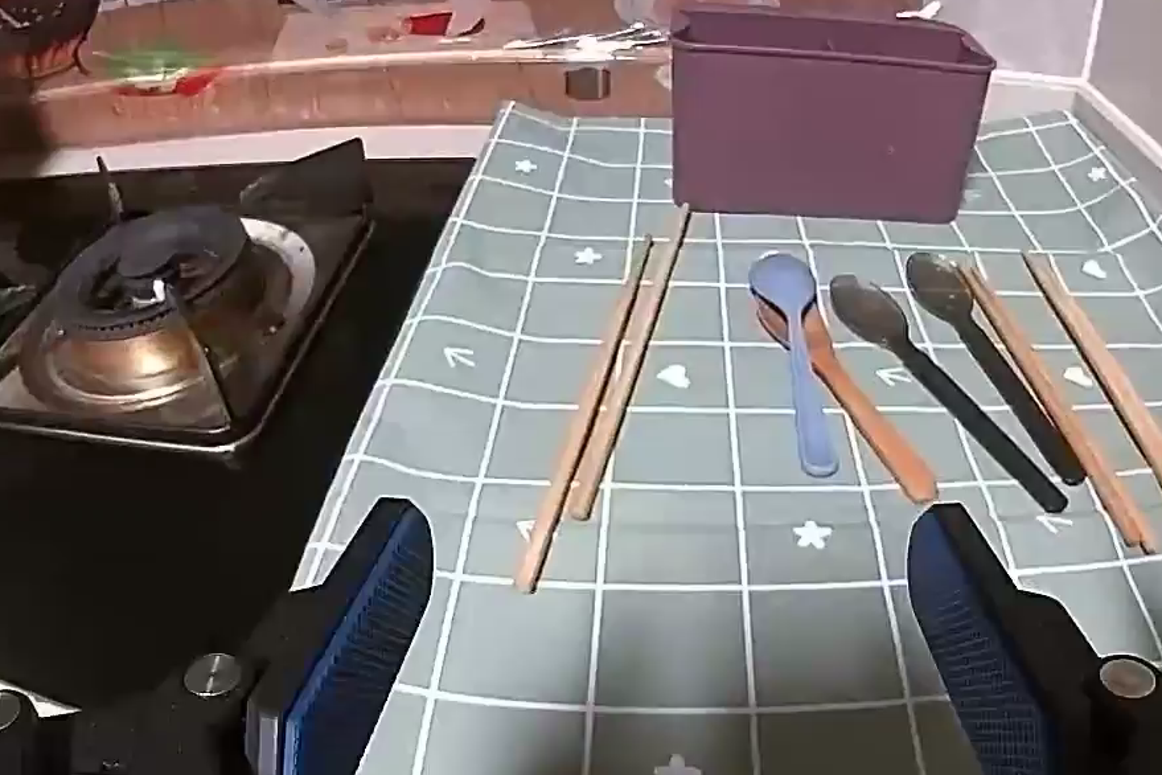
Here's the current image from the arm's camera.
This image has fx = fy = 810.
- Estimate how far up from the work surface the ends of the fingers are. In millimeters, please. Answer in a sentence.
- I'd estimate 128 millimeters.
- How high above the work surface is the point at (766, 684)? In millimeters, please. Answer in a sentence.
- It's 0 millimeters up.
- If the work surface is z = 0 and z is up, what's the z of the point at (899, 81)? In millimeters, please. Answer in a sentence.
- It's 88 millimeters up.
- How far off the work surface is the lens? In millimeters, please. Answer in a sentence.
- The camera is at 230 millimeters.
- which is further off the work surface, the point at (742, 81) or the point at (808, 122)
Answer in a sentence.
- It's the point at (742, 81).
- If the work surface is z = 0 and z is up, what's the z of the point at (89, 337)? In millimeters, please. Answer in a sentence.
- Its height is 28 millimeters.
